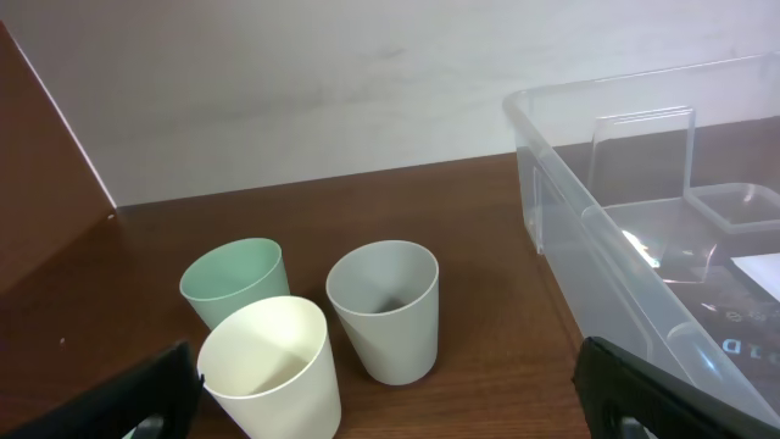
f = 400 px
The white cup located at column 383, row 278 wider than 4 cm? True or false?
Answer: True.
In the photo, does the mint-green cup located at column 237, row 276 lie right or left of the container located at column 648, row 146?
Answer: Left.
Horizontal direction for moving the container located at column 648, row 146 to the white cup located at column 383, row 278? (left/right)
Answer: Left.
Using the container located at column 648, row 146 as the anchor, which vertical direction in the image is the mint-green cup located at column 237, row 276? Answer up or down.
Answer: Down.
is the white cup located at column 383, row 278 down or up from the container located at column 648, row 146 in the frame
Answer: Down.
